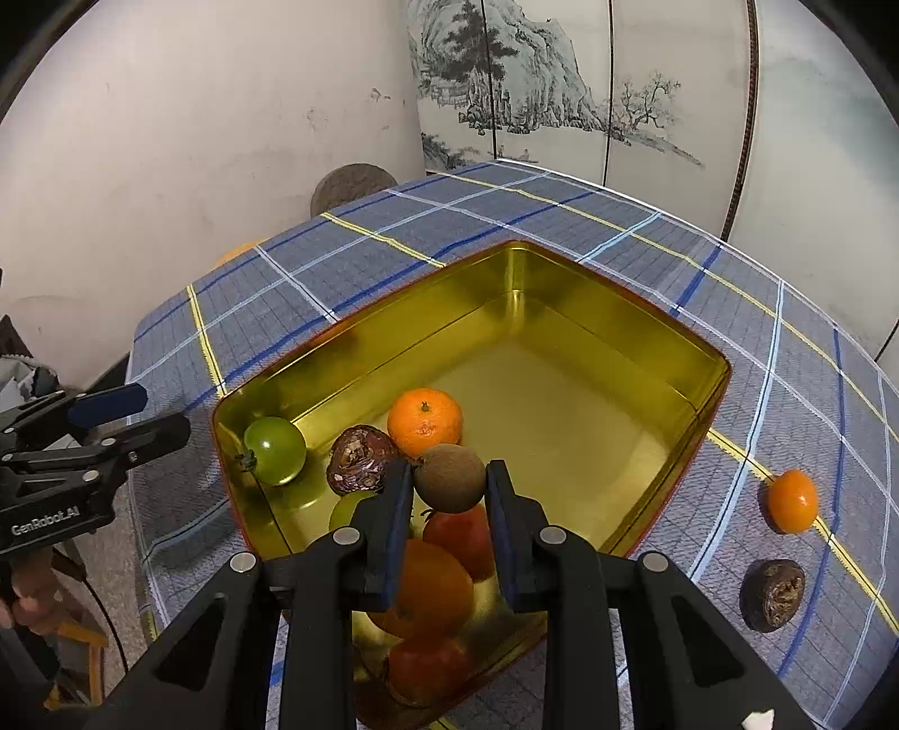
Would the brown kiwi-like fruit at (450, 475) need a longer hook than the orange at (422, 419) to pull it in to the camera?
Answer: No.
In a camera frame with z pointing forward, is the z-offset from the brown kiwi-like fruit at (450, 475) to the orange at (422, 419) negative or positive?
Answer: Positive.
